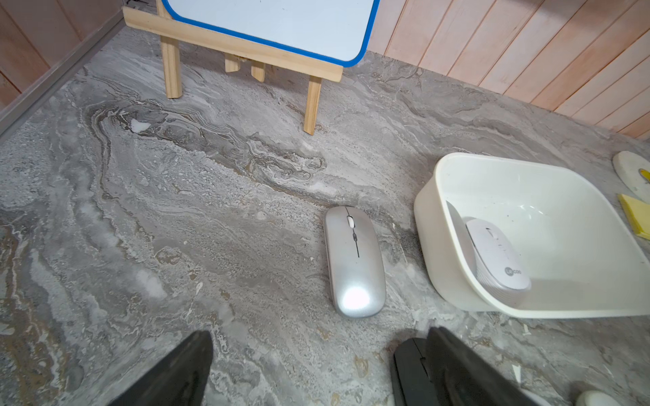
quick q: the outer silver mouse at pixel (x=353, y=261) farther from cam than the surface at (x=124, y=132)? Answer: No.
quick q: the surface at (x=352, y=343) farther from cam than the surface at (x=564, y=42)? Answer: No.
quick q: the surface at (x=264, y=96) farther from cam than the surface at (x=65, y=368)? Answer: Yes.
quick q: the surface at (x=374, y=72) farther from cam than the surface at (x=306, y=230)? Answer: Yes.
